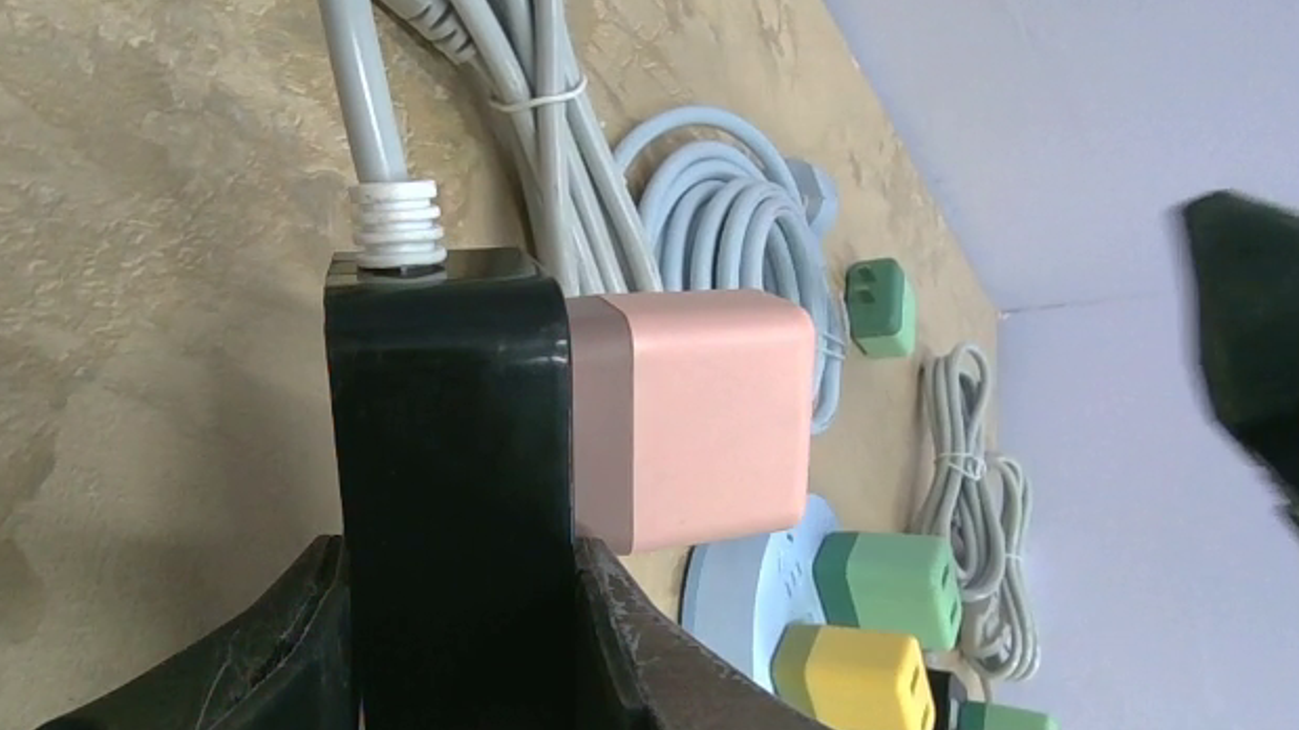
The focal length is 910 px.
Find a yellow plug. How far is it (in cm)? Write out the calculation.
Location: (850, 676)
Opposite edges: (773, 674), (930, 691)
Size in pixels = sqrt((930 - 773)^2 + (691 - 674)^2) = 158 px
Actual size ≈ 5.1 cm
Distance = focal length * actual size / size in pixels = 910 * 5.1 / 158 = 29.4 cm
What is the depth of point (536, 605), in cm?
12.3
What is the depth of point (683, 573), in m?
0.33
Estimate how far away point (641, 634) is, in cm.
10.0
